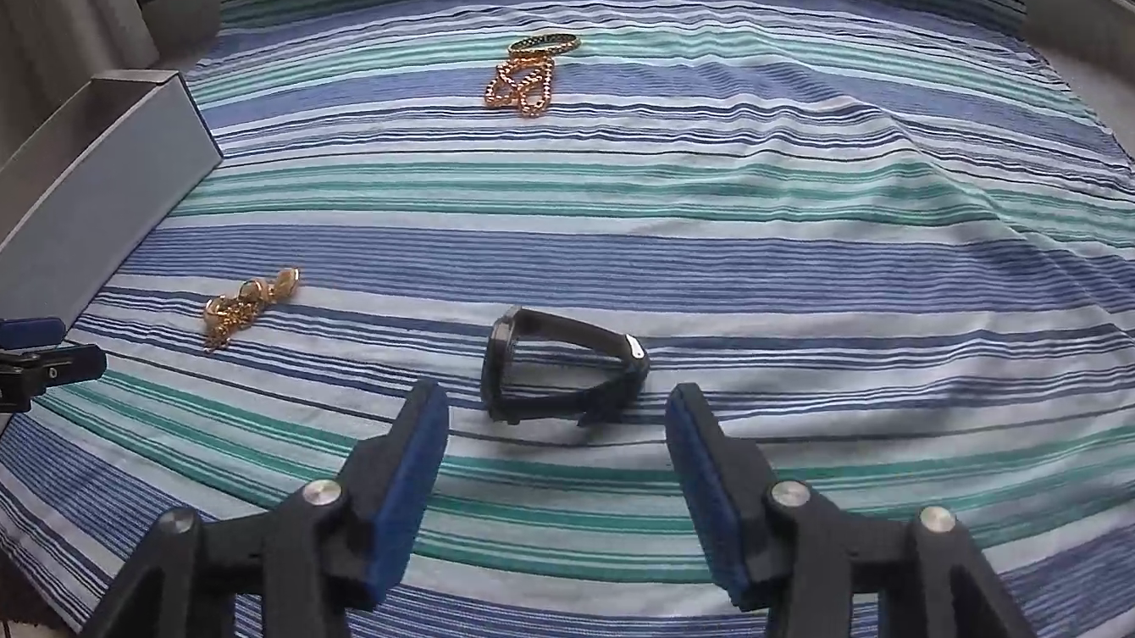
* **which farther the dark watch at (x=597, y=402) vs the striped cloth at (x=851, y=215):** striped cloth
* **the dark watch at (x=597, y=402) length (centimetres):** 6.7
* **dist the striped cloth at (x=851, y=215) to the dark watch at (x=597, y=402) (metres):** 0.196
